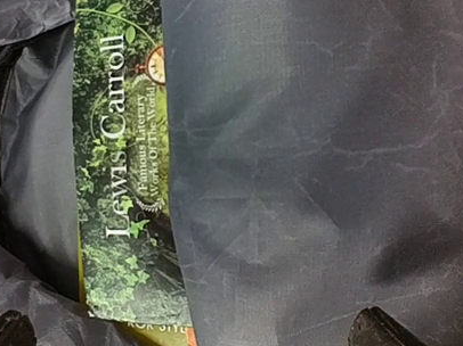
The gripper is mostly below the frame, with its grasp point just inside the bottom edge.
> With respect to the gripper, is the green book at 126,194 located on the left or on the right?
Left.
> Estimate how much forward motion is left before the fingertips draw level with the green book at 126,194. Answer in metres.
0.066 m.
